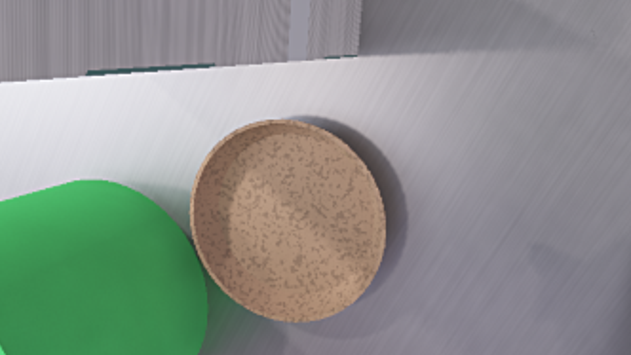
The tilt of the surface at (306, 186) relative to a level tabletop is 0°.
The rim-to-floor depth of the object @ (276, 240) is 1 cm.
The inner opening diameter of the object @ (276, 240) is 7 cm.
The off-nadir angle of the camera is 22°.
